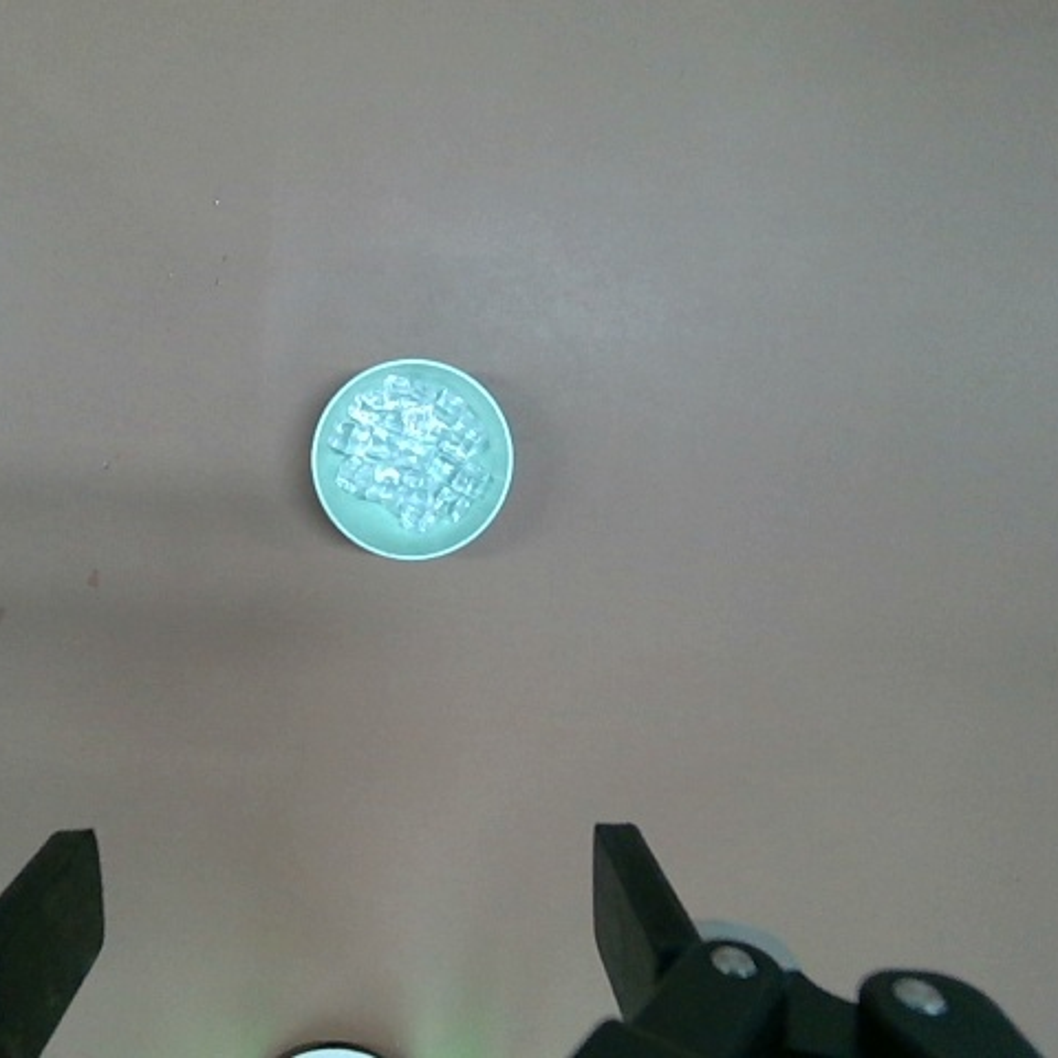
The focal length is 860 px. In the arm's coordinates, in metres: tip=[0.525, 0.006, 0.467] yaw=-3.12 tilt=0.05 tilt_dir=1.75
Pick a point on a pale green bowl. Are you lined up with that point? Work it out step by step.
Pale green bowl: at (362, 519)
Where the gripper would land: (376, 512)
Offset right in the image ≈ -0.010 m
Offset up in the image ≈ -0.004 m
Image right, in the arm's axes = (cos(yaw), sin(yaw)) = (cos(-3.12), sin(-3.12)) = (-1.000, -0.022)
Image up, in the arm's axes = (-sin(yaw), cos(yaw)) = (0.022, -1.000)
Move = offset right * image right + offset up * image up = -0.010 * (-1.000, -0.022) + (-0.004) * (0.022, -1.000) = (0.010, 0.004) m
Target = tip + move = (0.525, 0.006) + (0.010, 0.004) = (0.535, 0.010) m
Distance to move = sqrt(0.010^2 + 0.004^2) = 0.011 m
Lined up (within 0.02 m)? 0.011 < 0.02, so yes
